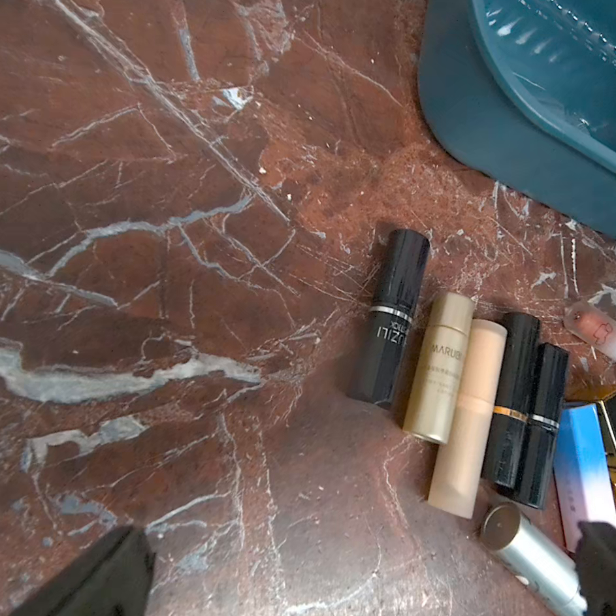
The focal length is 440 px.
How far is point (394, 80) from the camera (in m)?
0.235
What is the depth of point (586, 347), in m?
0.264
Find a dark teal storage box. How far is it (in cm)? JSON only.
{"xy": [604, 76], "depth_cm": 31.0}
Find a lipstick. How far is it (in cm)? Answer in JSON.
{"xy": [394, 298], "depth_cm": 19.2}
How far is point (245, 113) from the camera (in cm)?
19.7
